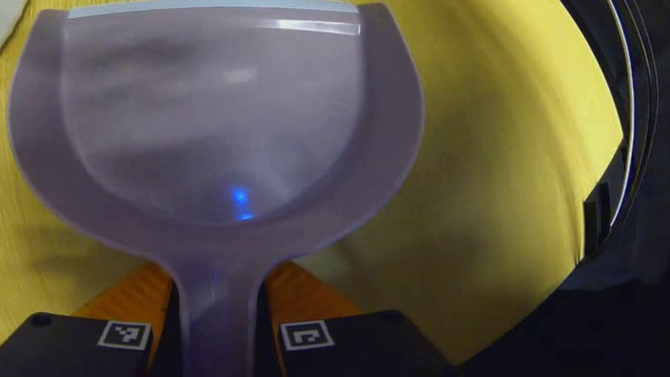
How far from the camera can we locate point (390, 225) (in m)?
0.18

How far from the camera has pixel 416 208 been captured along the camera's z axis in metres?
0.19

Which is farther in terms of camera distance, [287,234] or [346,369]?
[287,234]

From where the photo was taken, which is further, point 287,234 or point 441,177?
point 441,177

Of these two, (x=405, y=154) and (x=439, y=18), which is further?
(x=439, y=18)

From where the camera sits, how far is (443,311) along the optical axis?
0.625ft

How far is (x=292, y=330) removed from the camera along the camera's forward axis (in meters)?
0.08

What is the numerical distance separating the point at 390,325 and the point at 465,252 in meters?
0.13

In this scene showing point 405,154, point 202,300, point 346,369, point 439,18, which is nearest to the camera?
point 346,369

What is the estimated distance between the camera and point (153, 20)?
13.0 centimetres

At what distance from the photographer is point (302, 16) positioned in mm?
159

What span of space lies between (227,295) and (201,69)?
0.12 meters

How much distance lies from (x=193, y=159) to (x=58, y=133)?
7.3 centimetres

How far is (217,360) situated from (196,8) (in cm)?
18.8

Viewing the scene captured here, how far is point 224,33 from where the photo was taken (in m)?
0.15

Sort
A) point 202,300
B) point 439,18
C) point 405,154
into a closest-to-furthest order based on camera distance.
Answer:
point 202,300 < point 405,154 < point 439,18

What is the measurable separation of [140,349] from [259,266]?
59 mm

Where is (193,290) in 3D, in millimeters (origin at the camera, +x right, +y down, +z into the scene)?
(-47, 44, 105)

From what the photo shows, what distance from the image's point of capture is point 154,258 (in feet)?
0.35

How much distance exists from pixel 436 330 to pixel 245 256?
147 millimetres

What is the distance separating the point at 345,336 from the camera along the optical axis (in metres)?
0.08

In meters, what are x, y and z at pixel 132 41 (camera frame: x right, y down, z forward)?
(-0.103, -0.088, 0.129)

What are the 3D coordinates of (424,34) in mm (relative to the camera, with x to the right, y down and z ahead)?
(75, -118, 208)
